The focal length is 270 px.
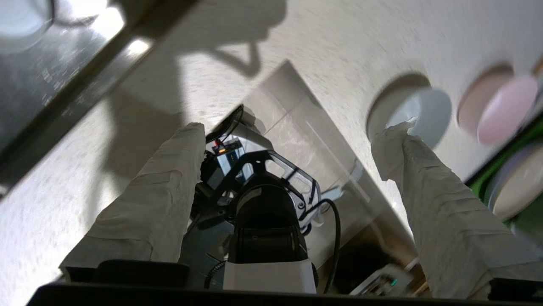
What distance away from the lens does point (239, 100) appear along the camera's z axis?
0.314 meters

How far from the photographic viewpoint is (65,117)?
16.34 inches

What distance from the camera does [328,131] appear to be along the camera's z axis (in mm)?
395

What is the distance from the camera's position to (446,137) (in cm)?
47.5
